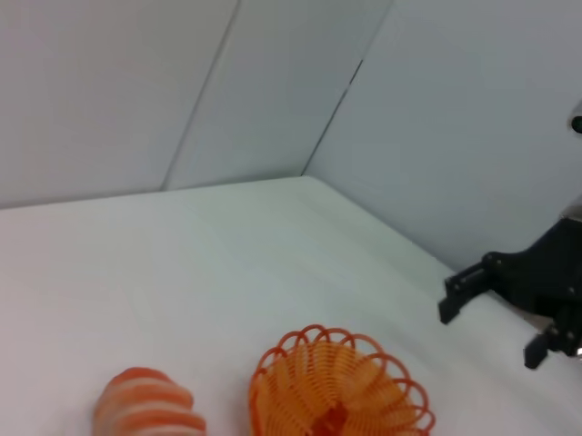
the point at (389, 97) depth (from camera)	906 mm
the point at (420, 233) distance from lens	919 mm
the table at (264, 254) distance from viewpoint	632 mm
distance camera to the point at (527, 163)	822 mm
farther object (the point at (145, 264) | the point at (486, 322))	the point at (486, 322)
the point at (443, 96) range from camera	865 mm
